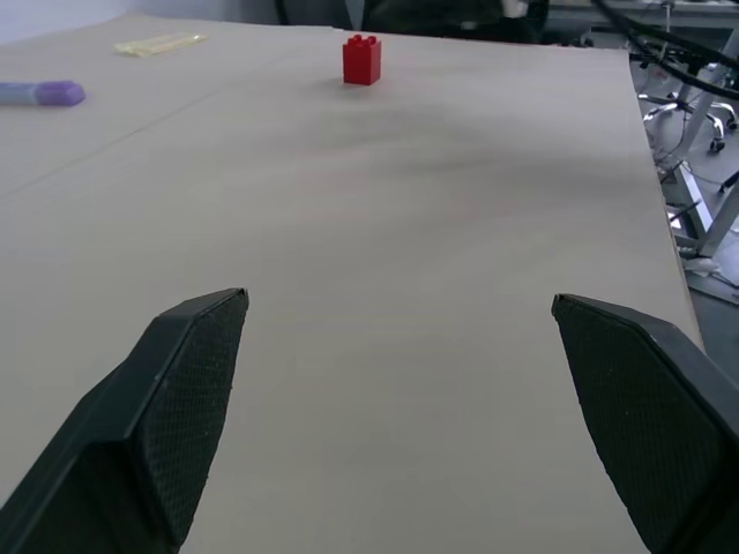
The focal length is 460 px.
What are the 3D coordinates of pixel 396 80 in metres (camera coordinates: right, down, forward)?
(0.031, -0.227, 0.518)

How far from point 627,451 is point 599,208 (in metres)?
0.255

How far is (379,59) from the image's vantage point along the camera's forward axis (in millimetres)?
511

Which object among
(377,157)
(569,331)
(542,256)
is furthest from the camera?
(377,157)

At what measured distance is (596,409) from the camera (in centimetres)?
8.2

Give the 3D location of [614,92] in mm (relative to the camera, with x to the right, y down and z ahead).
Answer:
(262, -199, 481)

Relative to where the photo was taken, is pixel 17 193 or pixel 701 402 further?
pixel 17 193

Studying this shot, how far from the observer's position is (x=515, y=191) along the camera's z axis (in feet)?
1.018

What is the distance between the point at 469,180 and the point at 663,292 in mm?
146

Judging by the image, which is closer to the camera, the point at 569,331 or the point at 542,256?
the point at 569,331

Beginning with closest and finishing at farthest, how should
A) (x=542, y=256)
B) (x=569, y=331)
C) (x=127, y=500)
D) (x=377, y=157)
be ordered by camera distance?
(x=127, y=500)
(x=569, y=331)
(x=542, y=256)
(x=377, y=157)

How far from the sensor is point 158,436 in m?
0.062

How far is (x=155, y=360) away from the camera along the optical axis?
6.6 cm

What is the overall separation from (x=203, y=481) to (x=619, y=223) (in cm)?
27.9

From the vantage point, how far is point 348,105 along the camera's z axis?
1.499 ft

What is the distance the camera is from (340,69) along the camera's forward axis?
1.839 ft

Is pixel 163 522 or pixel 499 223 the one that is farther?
pixel 499 223

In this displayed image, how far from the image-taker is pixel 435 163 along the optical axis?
346 mm

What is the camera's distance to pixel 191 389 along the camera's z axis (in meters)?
0.071

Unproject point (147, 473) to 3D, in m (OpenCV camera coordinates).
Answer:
(-0.029, 0.026, 0.059)

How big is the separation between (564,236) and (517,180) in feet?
0.236

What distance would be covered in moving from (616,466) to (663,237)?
0.236 m

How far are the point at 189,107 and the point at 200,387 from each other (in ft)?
1.515
